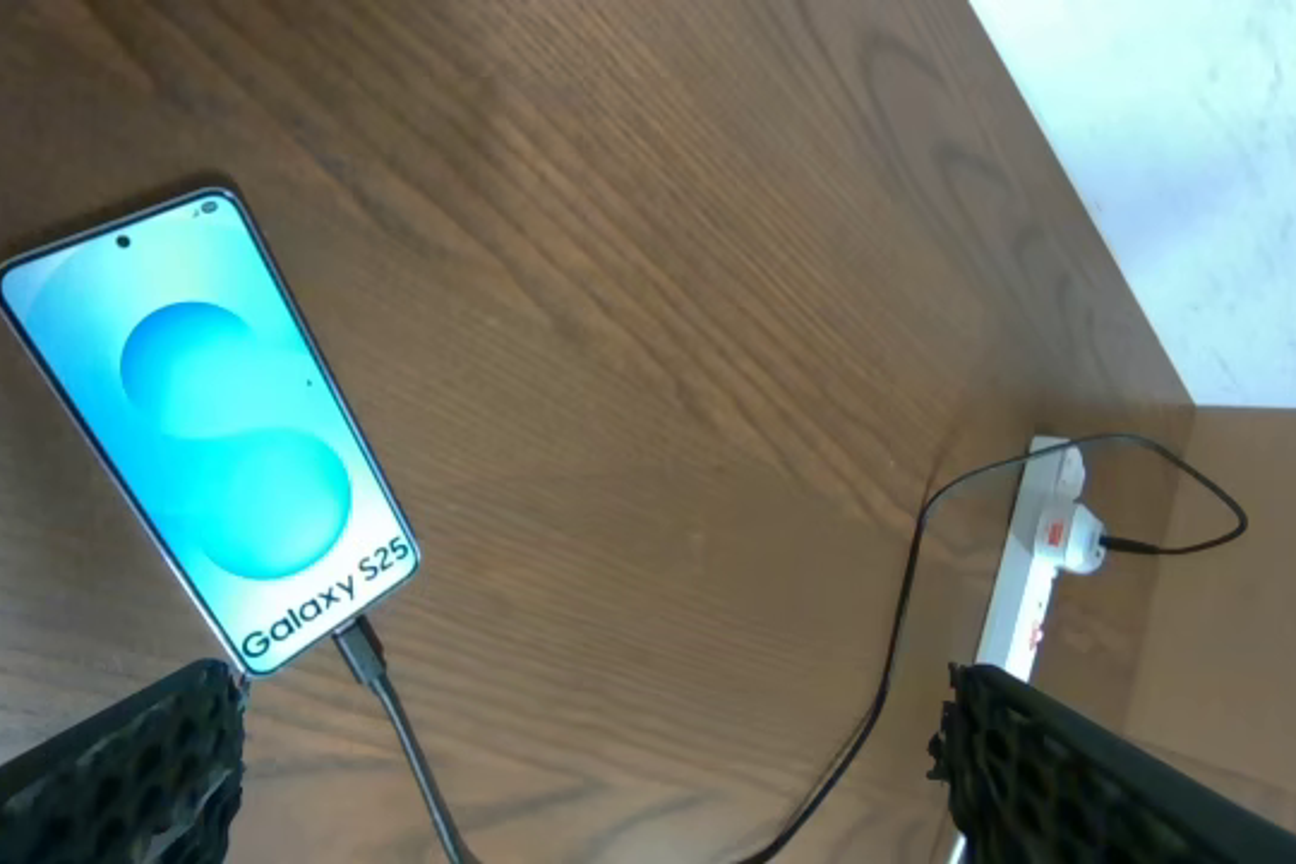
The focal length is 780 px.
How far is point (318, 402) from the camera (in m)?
0.26
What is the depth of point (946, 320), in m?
0.54
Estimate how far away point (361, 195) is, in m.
0.27
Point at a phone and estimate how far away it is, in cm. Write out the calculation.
Pixel: (147, 303)
Edge pixels: (101, 227), (358, 613)
Size in the image = √((358 - 101)² + (613 - 227)²) = 464 px
Physical size ≈ 14.4 cm
Distance = focal length × physical size / size in the image = 780 × 14.4 / 464 = 24.2 cm
